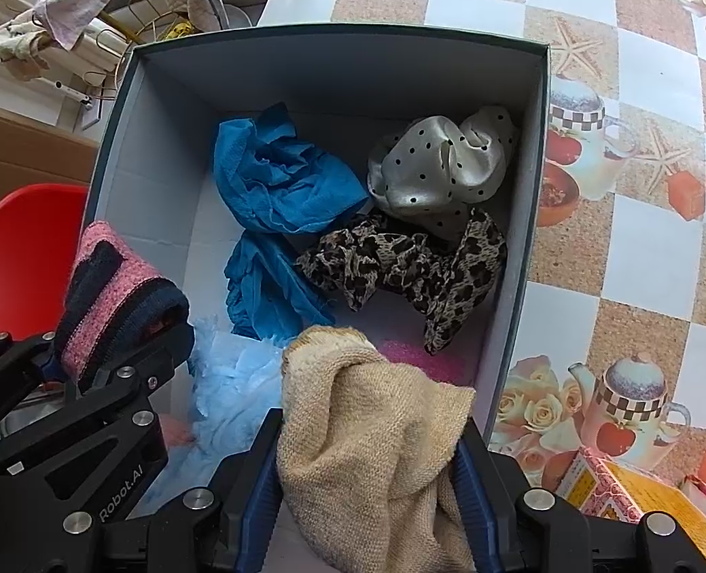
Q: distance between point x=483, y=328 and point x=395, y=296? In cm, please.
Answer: 5.3
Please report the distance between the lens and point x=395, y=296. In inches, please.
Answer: 9.3
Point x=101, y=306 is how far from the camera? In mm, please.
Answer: 139
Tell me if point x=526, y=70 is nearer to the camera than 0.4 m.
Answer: Yes
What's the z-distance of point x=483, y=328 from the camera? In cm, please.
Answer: 22.3
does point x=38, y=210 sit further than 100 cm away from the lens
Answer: No
